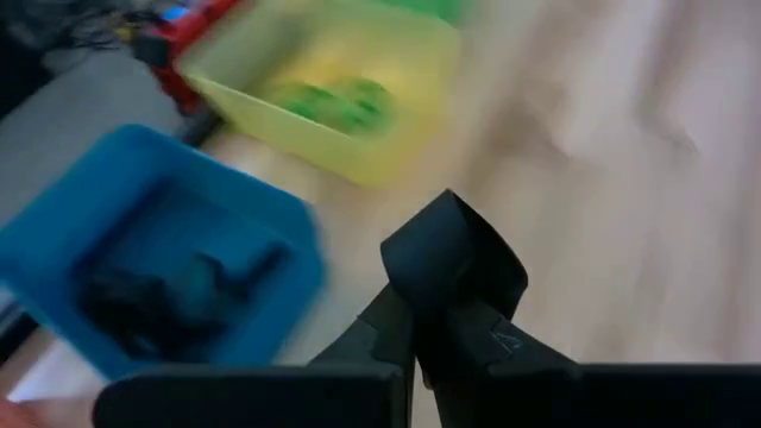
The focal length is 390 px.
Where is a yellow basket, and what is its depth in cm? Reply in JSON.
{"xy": [318, 42], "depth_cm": 37.1}
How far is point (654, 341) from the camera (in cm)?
21.2
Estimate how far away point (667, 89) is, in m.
0.299
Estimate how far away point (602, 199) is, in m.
0.261
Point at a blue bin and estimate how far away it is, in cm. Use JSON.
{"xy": [149, 206], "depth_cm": 31.0}
